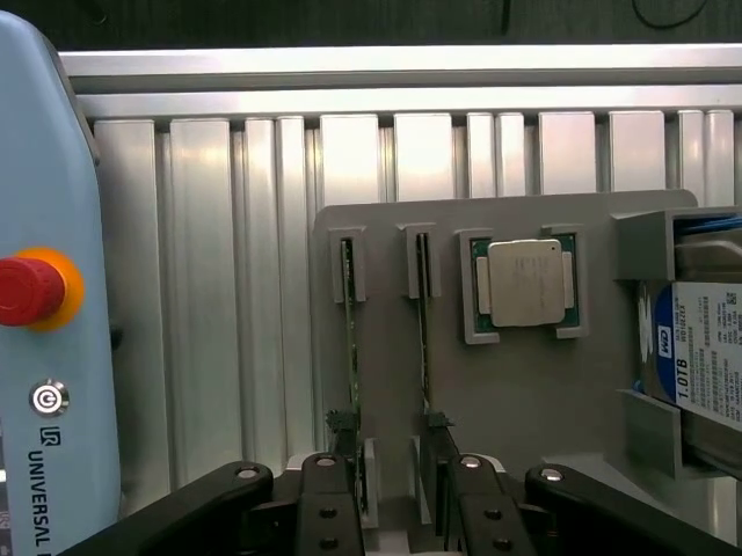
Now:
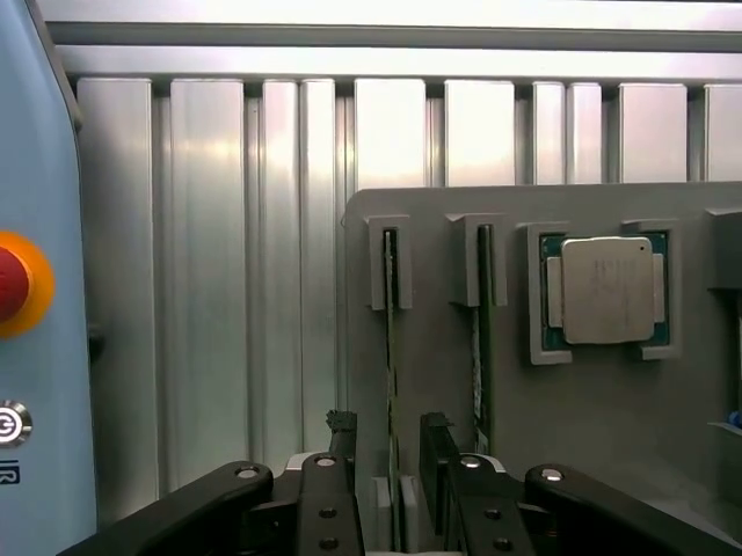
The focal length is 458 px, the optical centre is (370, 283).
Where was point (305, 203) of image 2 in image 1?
[282, 217]
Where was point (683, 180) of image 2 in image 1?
[592, 190]
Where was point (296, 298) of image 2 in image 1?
[276, 295]
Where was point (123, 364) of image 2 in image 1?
[137, 353]
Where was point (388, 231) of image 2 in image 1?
[345, 240]
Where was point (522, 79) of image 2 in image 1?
[457, 111]
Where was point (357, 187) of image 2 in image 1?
[324, 203]
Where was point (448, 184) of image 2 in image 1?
[397, 199]
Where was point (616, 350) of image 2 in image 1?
[538, 331]
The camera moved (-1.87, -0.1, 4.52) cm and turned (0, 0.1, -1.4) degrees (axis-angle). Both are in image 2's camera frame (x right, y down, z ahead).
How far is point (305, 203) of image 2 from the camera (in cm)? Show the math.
Same point in image 1: (282, 217)
Lens distortion: small
With the camera's turn undone = (282, 217) rotated by (0, -0.1, 1.4) degrees = (283, 215)
Shift in x = 283 − 305 = -22 px
Pixels from centre = 283 − 370 = -87 px
Depth = (focal length × move right − pixels from centre × move ahead) / shift = (458 × (-1.87) − (-87) × 4.52) / (-22) = (-856.46 − (-393.24)) / (-22) = -463.22 / (-22) = 21.1 cm
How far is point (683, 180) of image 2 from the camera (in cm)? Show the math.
Same point in image 1: (592, 190)
Lens distortion: small
With the camera's turn undone = (592, 190) rotated by (0, -0.1, 1.4) degrees = (593, 196)
Shift in x = 593 − 683 = -90 px
Pixels from centre = 593 − 370 = 223 px
Depth = (focal length × move right − pixels from centre × move ahead) / shift = (458 × (-1.87) − 223 × 4.52) / (-90) = (-856.46 − 1007.96) / (-90) = -1864.42 / (-90) = 20.7 cm
